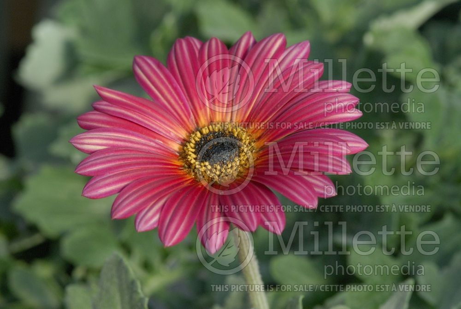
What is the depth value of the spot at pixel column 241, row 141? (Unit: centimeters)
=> approximately 22.3 centimeters
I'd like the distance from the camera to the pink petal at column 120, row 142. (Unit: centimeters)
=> approximately 19.8 centimeters
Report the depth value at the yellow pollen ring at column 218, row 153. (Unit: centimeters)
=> approximately 22.5 centimeters
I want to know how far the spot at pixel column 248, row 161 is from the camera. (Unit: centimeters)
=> approximately 21.9 centimeters
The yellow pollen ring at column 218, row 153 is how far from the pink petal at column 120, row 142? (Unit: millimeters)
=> approximately 36 millimeters
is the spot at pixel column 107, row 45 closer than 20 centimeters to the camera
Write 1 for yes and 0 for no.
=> 0
